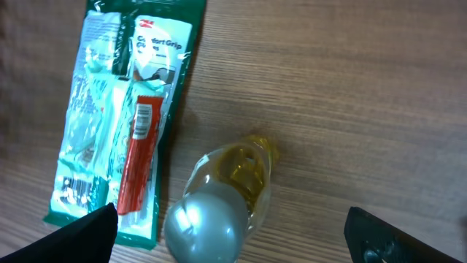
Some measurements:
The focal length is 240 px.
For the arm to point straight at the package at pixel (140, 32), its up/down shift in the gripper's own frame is 6.3cm up.
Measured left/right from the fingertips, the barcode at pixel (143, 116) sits 8.0cm left.
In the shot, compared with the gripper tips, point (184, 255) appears lower.
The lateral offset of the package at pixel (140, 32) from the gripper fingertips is 9.7cm left.
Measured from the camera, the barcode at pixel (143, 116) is 21.3cm away.
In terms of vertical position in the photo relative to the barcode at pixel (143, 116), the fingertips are further down.
